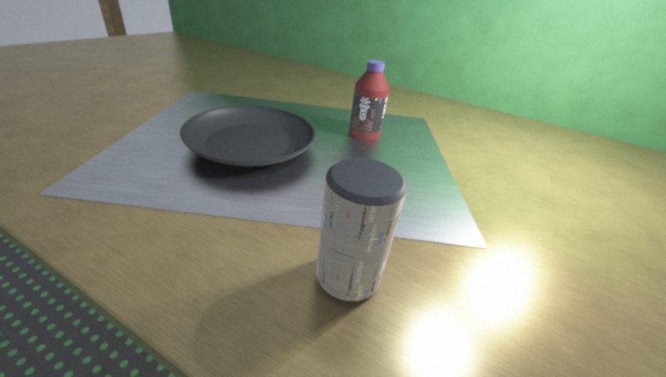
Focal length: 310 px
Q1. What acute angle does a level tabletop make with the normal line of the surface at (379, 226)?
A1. Roughly 0 degrees.

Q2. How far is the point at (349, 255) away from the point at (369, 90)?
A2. Roughly 36.4 cm.

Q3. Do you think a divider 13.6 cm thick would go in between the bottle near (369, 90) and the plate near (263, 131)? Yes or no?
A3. No.

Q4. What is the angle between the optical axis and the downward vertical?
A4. Roughly 56 degrees.

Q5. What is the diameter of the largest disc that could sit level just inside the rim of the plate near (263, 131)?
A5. Roughly 20.7 cm.

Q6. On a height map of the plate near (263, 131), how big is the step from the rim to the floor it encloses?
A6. Roughly 2.4 cm.

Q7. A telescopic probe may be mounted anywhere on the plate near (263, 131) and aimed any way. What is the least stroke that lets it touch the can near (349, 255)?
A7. Roughly 16.7 cm.

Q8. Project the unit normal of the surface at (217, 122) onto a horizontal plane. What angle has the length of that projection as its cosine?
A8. Roughly 57 degrees.

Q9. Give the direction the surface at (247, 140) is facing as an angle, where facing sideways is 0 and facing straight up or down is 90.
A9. Roughly 90 degrees.

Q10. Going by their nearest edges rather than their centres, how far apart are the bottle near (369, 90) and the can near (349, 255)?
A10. Roughly 29.6 cm.

